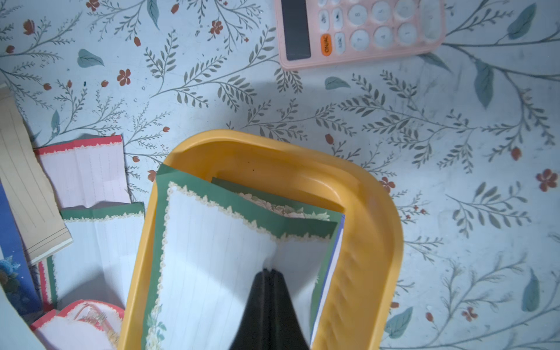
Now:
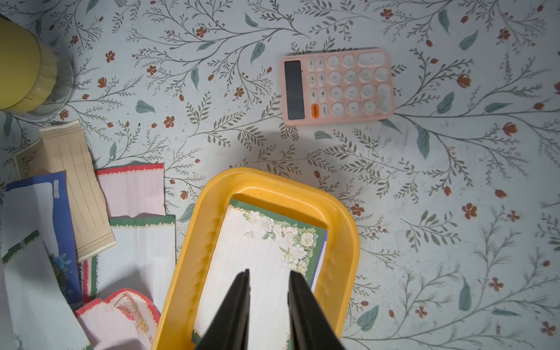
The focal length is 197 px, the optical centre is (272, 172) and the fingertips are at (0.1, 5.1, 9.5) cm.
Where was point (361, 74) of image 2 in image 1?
out of view
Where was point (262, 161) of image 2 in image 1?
[254, 124]
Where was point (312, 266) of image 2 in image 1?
[325, 262]
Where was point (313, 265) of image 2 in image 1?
[325, 261]
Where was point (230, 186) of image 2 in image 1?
[210, 161]
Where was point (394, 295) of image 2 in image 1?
[434, 294]
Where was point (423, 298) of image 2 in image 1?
[474, 297]
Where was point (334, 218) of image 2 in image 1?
[355, 198]
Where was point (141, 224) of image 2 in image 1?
[99, 216]
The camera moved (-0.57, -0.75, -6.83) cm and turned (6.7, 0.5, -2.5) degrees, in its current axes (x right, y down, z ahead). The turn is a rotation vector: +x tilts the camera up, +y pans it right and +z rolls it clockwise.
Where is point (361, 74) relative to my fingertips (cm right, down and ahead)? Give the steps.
Match in image 1: out of view, so can't triangulate
Estimated depth ≈ 24.9 cm
Right of the camera ≈ 11.3 cm
Down from the camera ≈ -11.5 cm
From the fingertips = (right, down, depth) − fingertips = (11.3, -11.5, 24.9) − (0.1, 5.1, 9.5) = (11.2, -16.6, 15.4) cm
Between the fingers? no
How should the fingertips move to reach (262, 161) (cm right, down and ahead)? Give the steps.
Match in image 1: (254, 124)
Lens distortion: small, but non-square pixels can throw off triangulation
Estimated depth ≈ 26.3 cm
Right of the camera ≈ -1.2 cm
Down from the camera ≈ -1.4 cm
From the fingertips = (right, down, depth) − fingertips = (-1.2, -1.4, 26.3) − (0.1, 5.1, 9.5) = (-1.3, -6.5, 16.8) cm
Between the fingers? no
